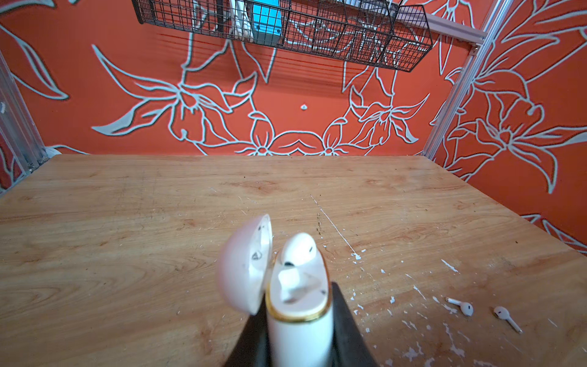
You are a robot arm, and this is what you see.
distance from the open charging case near (301, 343) to the seated earbud near (298, 249) is roughly 1.2 inches
From where the picture was taken, the point at (469, 72) is about 28.2 inches away.
In this image, the depth of the open charging case near (301, 343) is roughly 2.4 inches.
Measured from the camera, the point at (107, 25) is 15.9 inches away.
Seen from the camera, the seated earbud near (298, 249) lies at a depth of 3.4 inches.
The distance from the camera to the point at (491, 66) is 26.6 inches.
Looking through the camera, the point at (396, 335) is about 10.4 inches away.
The real-world distance between the point at (87, 327) and the point at (366, 224) is approximately 17.0 inches.
